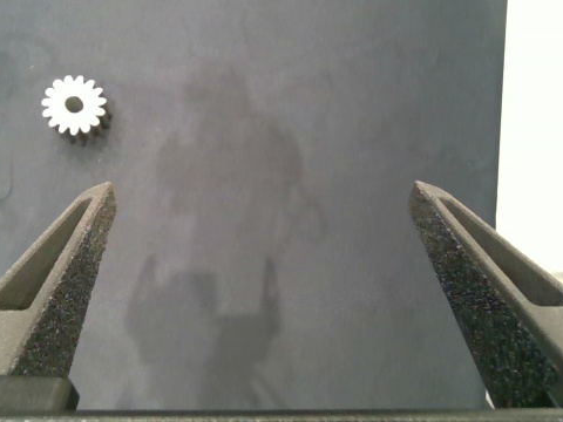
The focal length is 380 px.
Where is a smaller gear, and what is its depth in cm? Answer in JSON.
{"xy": [76, 111], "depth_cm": 32.6}
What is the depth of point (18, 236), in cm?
31.8
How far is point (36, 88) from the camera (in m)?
0.338
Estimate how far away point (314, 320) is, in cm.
34.0
